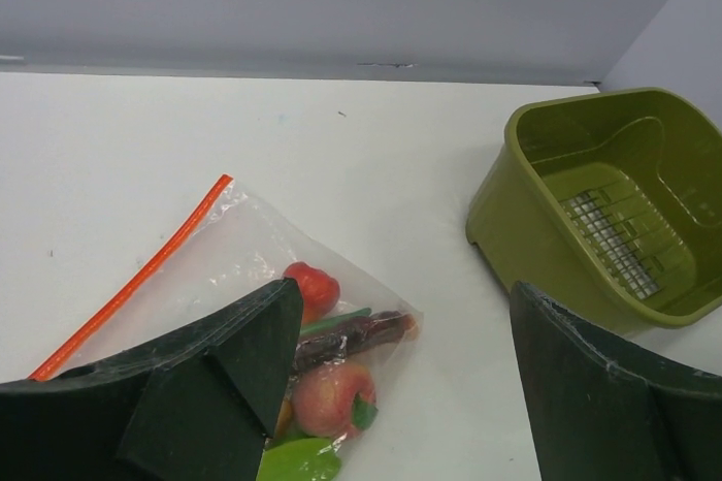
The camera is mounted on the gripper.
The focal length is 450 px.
In the real world, how wide is the red fruit near (333, 392)? Report lengths in inches.
=> 2.7 inches
Could you estimate how far the red fruit near (333, 392) is from the camera? Report lengths in inches.
=> 14.3 inches
